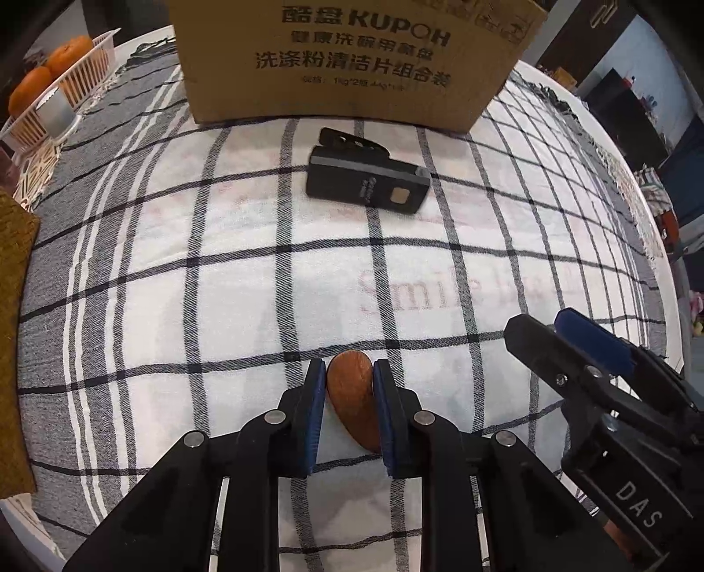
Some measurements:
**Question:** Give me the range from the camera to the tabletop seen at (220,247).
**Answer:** approx. 0.14 m

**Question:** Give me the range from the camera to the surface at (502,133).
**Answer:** approx. 0.22 m

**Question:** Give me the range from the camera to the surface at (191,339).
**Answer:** approx. 0.12 m

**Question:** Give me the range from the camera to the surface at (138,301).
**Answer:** approx. 0.12 m

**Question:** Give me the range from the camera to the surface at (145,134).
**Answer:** approx. 0.15 m

